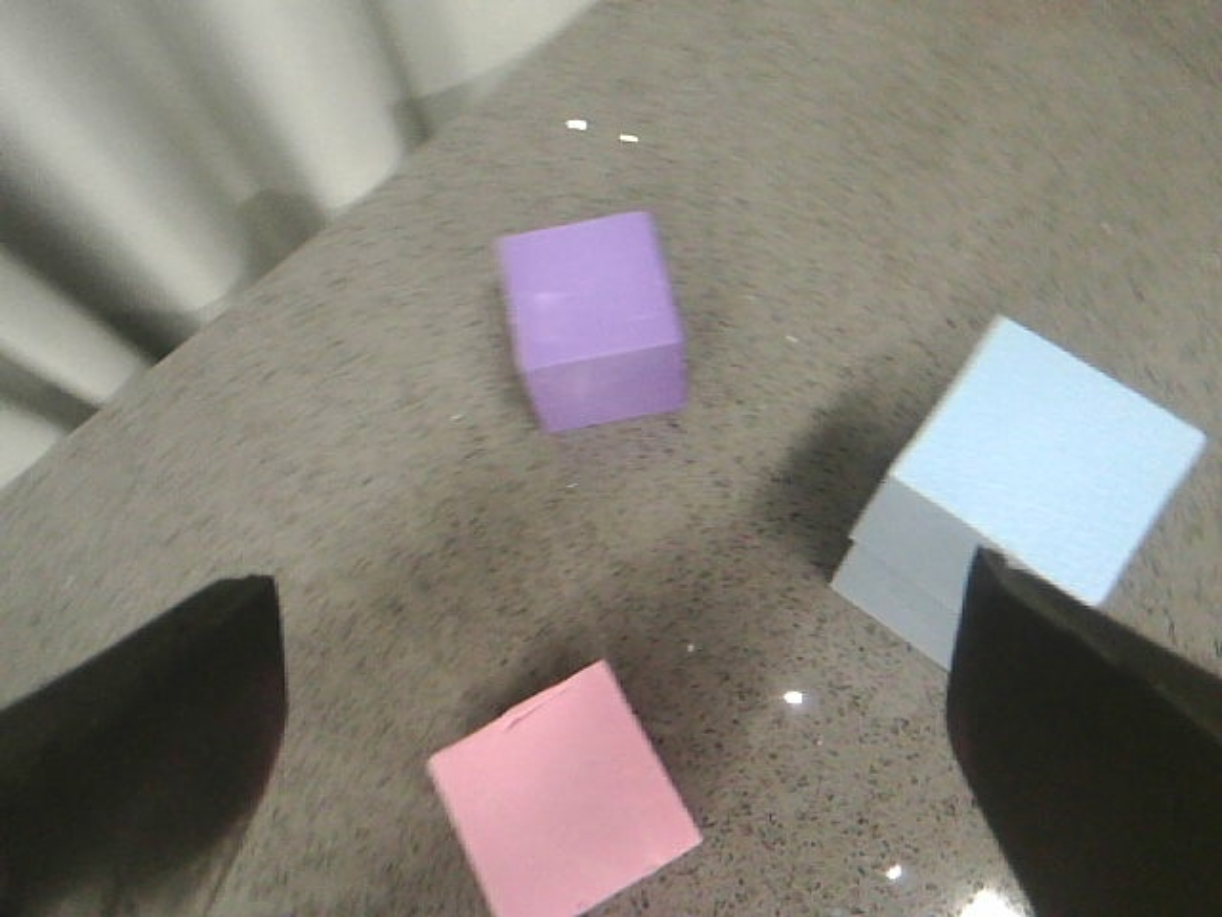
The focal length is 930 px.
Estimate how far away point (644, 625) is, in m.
0.354
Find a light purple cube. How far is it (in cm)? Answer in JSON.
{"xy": [596, 325], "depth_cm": 33.9}
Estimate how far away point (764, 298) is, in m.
0.408
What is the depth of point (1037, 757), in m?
0.083
